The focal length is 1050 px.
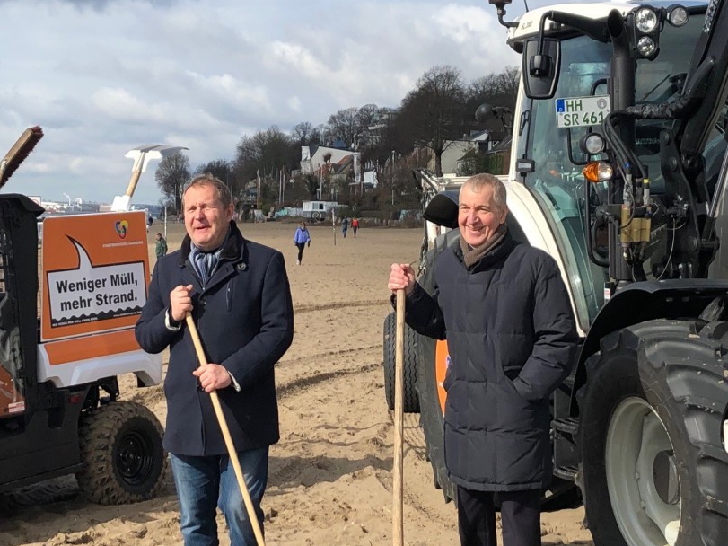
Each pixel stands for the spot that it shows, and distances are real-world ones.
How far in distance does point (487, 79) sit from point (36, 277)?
25.7ft

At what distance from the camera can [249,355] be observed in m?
4.16

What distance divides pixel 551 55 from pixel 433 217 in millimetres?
1093

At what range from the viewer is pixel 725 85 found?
452 centimetres

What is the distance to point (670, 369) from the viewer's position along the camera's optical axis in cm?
399

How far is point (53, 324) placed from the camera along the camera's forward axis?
6.26m

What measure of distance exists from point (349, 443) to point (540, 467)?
4.29m

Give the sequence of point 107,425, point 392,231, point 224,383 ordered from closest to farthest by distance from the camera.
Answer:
point 224,383, point 107,425, point 392,231

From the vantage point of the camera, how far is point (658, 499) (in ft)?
14.6

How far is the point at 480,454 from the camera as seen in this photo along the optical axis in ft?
13.4

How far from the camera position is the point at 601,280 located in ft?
17.5

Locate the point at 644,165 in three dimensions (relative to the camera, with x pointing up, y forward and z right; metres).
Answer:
(0.52, 5.16, 1.38)

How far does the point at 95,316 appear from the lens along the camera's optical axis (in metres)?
6.50

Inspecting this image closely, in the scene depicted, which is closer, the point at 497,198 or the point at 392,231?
the point at 497,198

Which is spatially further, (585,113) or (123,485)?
(123,485)

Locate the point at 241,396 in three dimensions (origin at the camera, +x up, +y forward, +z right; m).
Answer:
(-0.50, 4.21, -0.49)

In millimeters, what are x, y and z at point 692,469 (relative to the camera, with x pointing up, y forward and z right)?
(-717, 3838, 1199)

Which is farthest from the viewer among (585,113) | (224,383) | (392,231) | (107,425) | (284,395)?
(392,231)

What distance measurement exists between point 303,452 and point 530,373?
4232 mm

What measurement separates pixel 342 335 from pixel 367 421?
5767 millimetres

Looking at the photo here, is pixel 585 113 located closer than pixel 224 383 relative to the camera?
No

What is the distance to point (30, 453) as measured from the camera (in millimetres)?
6137

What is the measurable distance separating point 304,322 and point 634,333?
12.3 metres
